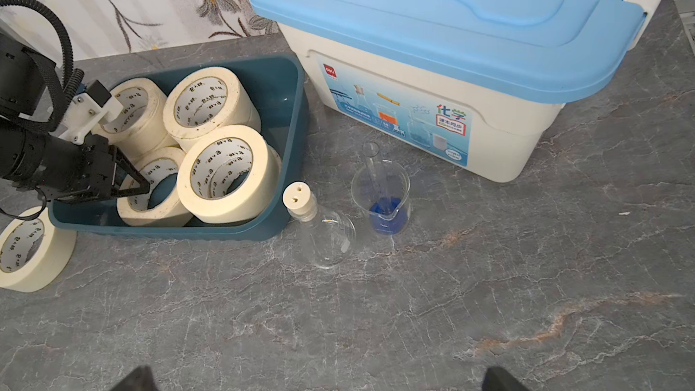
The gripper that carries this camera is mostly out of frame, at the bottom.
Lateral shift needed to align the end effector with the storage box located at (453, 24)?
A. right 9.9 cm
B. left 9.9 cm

A

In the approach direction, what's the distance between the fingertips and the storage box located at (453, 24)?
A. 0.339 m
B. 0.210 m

B

